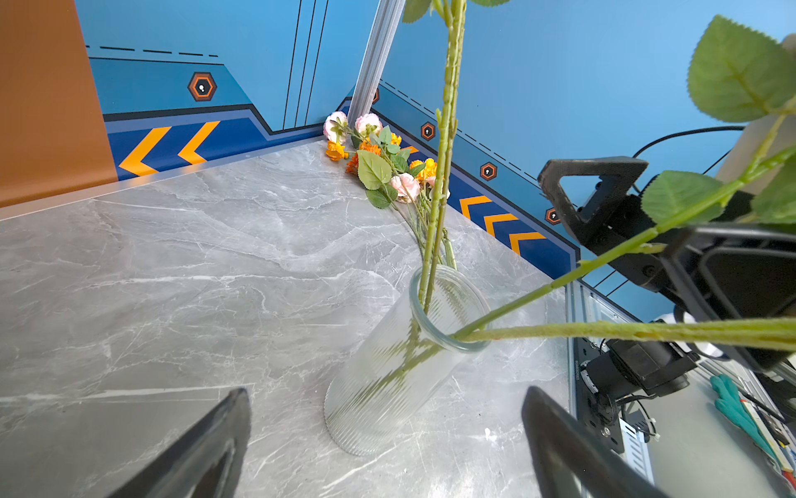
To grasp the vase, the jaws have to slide right.
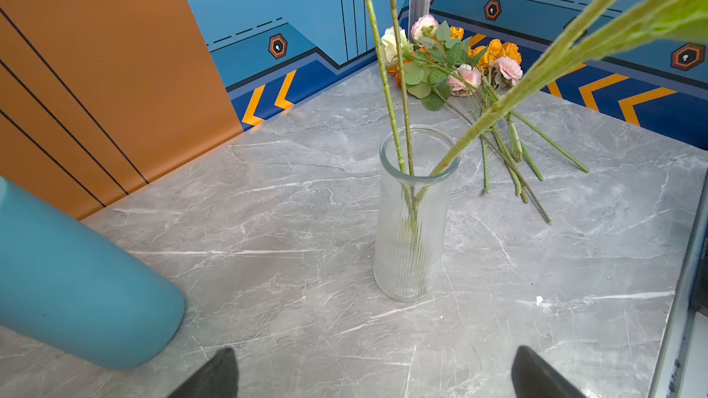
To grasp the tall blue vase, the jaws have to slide left.
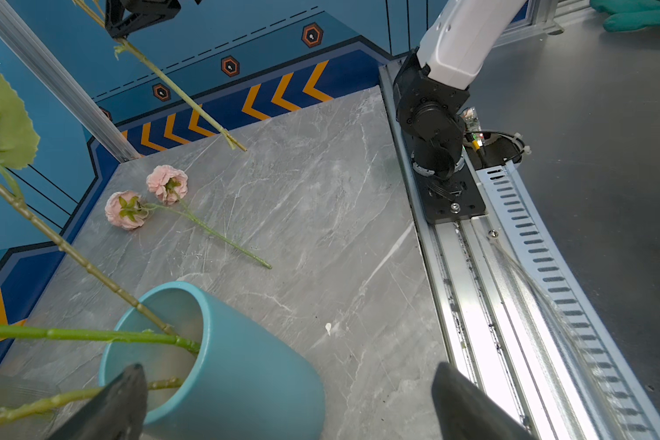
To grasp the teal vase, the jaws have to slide left.
